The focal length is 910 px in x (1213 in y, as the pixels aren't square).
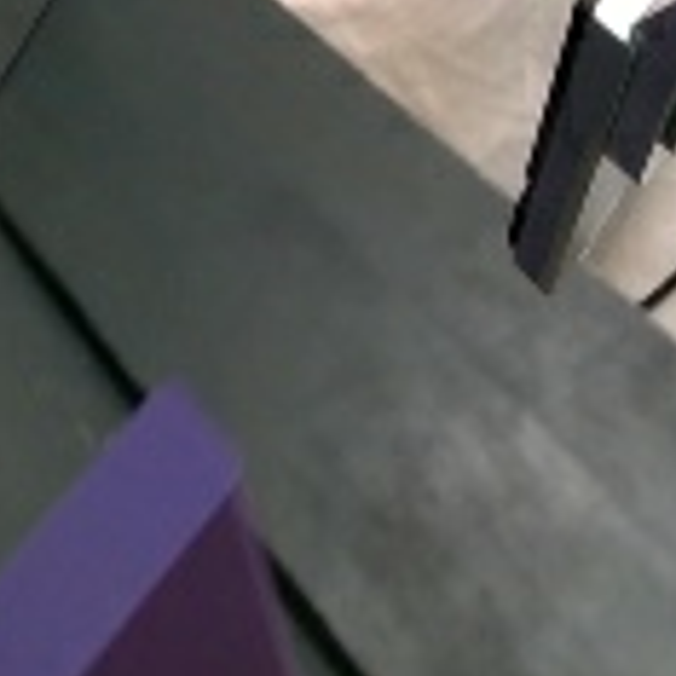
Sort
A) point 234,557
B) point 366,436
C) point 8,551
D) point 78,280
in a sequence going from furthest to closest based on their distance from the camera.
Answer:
point 78,280
point 366,436
point 8,551
point 234,557

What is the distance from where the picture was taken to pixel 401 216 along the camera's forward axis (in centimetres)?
46.9

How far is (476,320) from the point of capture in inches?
17.30

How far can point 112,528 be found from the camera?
0.149 metres

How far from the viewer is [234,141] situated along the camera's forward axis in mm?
487

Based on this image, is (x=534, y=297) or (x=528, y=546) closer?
(x=528, y=546)

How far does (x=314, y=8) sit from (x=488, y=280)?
0.234 meters

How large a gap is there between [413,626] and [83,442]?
142 millimetres

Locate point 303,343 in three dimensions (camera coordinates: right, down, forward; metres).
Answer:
(-0.017, 0.001, 0.427)

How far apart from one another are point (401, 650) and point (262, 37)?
0.288 metres

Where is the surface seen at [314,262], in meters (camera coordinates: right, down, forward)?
(-0.012, -0.029, 0.450)

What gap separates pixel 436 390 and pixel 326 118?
0.476ft

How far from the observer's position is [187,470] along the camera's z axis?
0.152 meters

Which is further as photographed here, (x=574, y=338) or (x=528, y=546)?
(x=574, y=338)

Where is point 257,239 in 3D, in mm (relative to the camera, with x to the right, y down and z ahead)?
(-41, -38, 454)

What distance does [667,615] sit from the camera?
37.8 cm

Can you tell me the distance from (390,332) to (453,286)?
4.0 centimetres

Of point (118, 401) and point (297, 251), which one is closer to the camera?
point (118, 401)

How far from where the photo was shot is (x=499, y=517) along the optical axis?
393 mm

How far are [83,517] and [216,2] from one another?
0.435 meters

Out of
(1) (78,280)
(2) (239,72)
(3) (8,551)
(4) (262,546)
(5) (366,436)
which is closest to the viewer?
(3) (8,551)

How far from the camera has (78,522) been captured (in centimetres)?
15.0

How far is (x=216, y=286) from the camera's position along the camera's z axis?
44.0 cm
